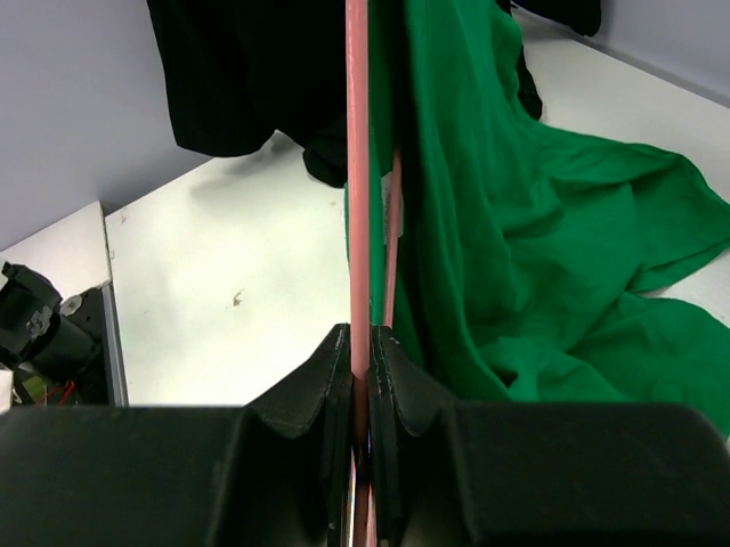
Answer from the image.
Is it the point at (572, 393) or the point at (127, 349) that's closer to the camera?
Between the point at (572, 393) and the point at (127, 349), the one closer to the camera is the point at (572, 393).
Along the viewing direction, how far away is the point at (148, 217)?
The camera's distance to the point at (148, 217) comes out to 63.5 cm.
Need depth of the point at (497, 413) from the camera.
The range from the camera to the point at (497, 413) is 3.3 cm.
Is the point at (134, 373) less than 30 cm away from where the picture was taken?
No.
